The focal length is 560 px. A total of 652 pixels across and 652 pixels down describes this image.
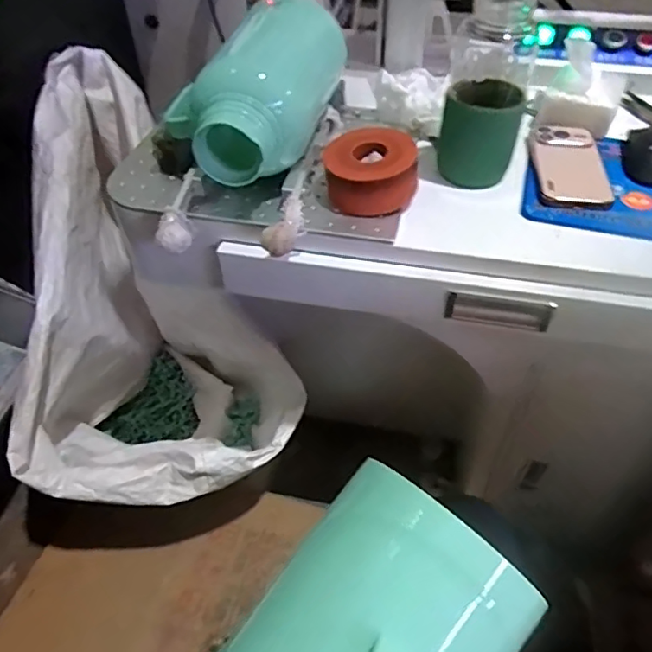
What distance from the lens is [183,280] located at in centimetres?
69.3

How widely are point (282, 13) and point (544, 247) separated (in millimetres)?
411

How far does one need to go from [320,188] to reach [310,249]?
0.272 ft

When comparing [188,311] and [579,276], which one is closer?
[579,276]

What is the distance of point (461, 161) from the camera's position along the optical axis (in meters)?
0.636

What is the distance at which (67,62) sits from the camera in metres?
1.028

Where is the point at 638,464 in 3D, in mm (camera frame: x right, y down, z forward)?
(426, 189, 759)

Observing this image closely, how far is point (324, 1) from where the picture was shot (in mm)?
2094

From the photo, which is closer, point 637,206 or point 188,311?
point 637,206

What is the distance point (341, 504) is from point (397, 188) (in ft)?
1.166

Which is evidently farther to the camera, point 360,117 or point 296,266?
point 360,117

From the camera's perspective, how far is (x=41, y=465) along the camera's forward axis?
0.784 metres

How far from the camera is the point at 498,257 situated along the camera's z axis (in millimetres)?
567

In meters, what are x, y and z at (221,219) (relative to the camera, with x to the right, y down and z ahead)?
(-0.112, -0.115, 0.605)

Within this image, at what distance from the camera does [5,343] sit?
1.031 metres

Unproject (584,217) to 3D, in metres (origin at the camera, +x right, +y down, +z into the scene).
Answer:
(0.277, -0.117, 0.593)

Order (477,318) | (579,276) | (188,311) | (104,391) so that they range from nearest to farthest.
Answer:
1. (579,276)
2. (477,318)
3. (188,311)
4. (104,391)

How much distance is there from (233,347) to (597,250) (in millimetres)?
569

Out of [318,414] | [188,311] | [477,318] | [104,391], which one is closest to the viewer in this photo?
[477,318]

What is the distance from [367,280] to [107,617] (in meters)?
0.683

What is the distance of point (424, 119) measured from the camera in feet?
2.267

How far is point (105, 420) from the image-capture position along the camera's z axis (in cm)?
110.4

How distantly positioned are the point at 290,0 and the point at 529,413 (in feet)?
1.993
